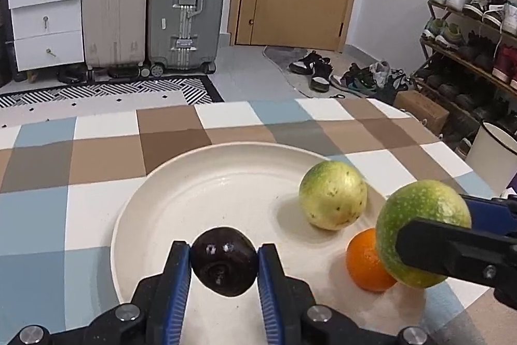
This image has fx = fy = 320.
### Tapping the large green-yellow fruit at (419, 203) on its left edge sends it which way, toward the centre or away from the centre of the image?
A) toward the centre
B) away from the centre
B)

### Is the horizontal gap from the large green-yellow fruit at (419, 203) to the left edge bigger than half the image width?
A) yes
B) no
A)

### With sorted(objs, key=lambda o: o.x), would the orange at (367, 267) appear after or before a detection at the image's centre column?
A) before
B) after
B)

### To centre the white plate at (180, 208) in a zoomed-in view, which direction should the view window pan, right or left?
A) left
B) right
A)

